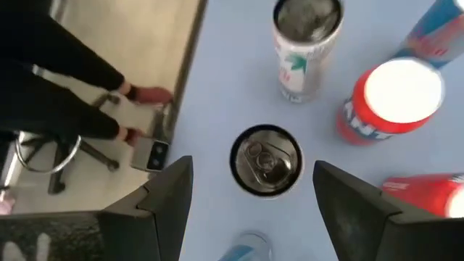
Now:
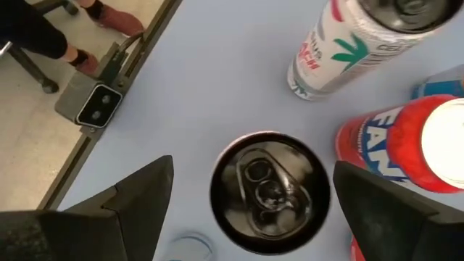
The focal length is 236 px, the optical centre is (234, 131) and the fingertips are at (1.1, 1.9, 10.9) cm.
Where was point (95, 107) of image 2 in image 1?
[154, 157]
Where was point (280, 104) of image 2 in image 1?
[283, 112]
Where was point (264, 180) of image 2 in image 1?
[259, 154]
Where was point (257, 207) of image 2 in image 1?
[260, 171]
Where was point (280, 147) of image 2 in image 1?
[264, 132]
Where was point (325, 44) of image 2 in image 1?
[283, 63]
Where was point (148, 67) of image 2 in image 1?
[181, 120]
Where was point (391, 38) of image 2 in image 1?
[310, 48]
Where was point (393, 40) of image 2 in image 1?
[313, 48]
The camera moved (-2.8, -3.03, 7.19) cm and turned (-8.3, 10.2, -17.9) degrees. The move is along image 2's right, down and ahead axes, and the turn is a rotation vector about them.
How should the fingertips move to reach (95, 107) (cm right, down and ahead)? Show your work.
Same point in image 1: (154, 157)
Lens distortion: small
Without the rotation = (154, 157) rotated by (8.3, -10.2, 17.9) degrees = (105, 89)
Parallax in y = 89 - 107 = -18 px
Pixels from centre = 89 - 131 = -42 px
Depth = (focal length * move down - pixels from centre * move ahead) / parallax = (236 * (-3.03) - (-42) * 7.19) / (-18) = (-715.08 - (-301.98)) / (-18) = -413.1 / (-18) = 23.0 cm
Right of the camera = (x - centre x) * depth / focal length = (95 - 234) * 23.0 / 236 = -13.5 cm
Down from the camera = (y - centre y) * depth / focal length = (107 - 131) * 23.0 / 236 = -2.3 cm
From the fingertips = (right, down, depth) - fingertips = (-13.5, -2.3, 23.0) - (1.1, 1.9, 10.9) = (-14.6, -4.2, 12.1) cm
Between the fingers? no
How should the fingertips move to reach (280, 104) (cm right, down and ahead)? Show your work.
Same point in image 1: (283, 112)
Lens distortion: small
Without the rotation = (283, 112) rotated by (8.3, -10.2, 17.9) degrees = (250, 88)
Parallax in x = 250 - 280 = -30 px
Pixels from centre = 250 - 234 = 16 px
Depth = (focal length * move right - pixels from centre * move ahead) / parallax = (236 * (-2.8) - 16 * 7.19) / (-30) = (-660.8 - 115.04) / (-30) = -775.84 / (-30) = 25.9 cm
Right of the camera = (x - centre x) * depth / focal length = (280 - 234) * 25.9 / 236 = 5.0 cm
Down from the camera = (y - centre y) * depth / focal length = (104 - 131) * 25.9 / 236 = -3.0 cm
From the fingertips = (right, down, depth) - fingertips = (5.0, -3.0, 25.9) - (1.1, 1.9, 10.9) = (3.9, -4.9, 15.0) cm
Between the fingers? no
